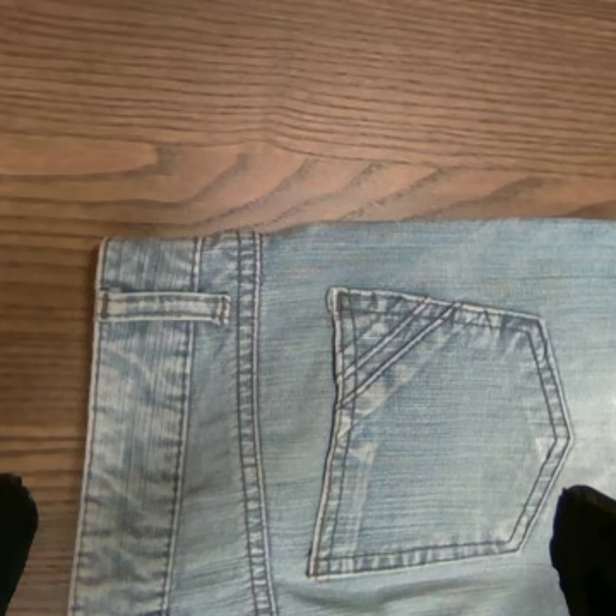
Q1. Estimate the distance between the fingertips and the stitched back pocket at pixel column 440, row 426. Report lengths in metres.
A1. Around 0.189m.

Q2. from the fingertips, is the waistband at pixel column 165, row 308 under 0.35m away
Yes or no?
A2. Yes.

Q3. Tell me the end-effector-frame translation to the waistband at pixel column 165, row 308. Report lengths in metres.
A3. Left: 0.056m, down: 0.035m, forward: 0.148m.

